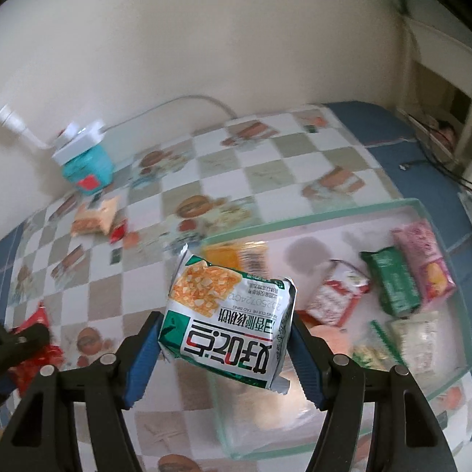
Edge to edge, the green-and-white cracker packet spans 60 millimetres.
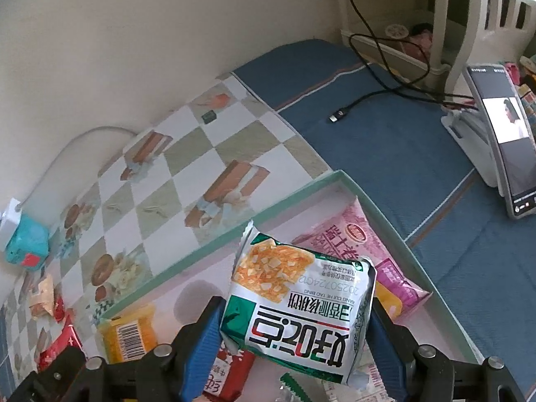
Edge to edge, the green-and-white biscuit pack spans 61 millimetres.
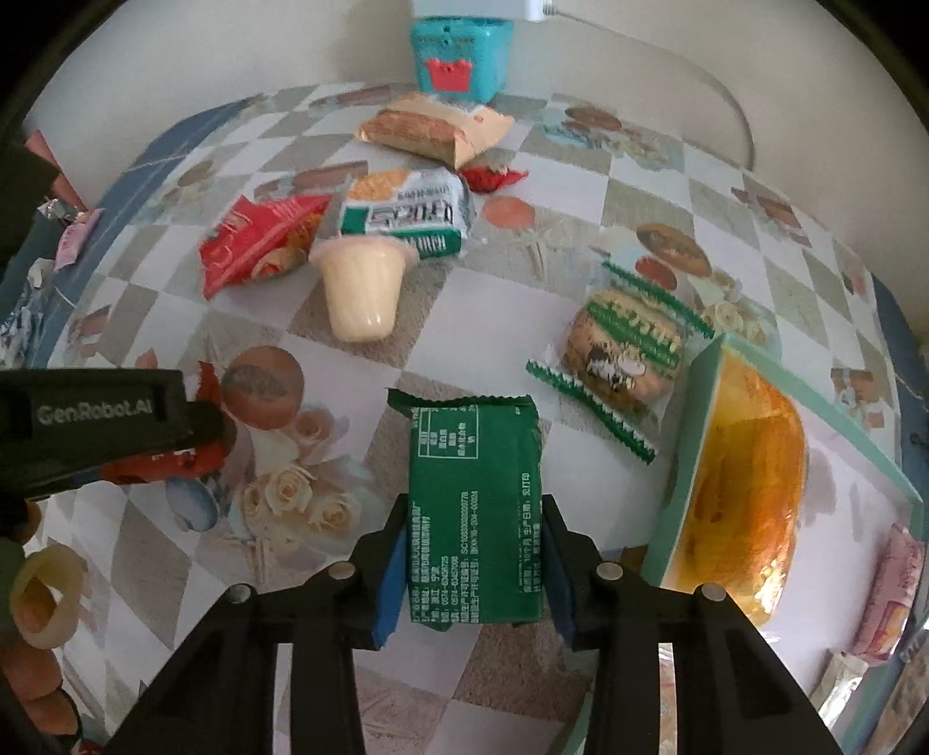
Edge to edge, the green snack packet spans 38 millimetres.
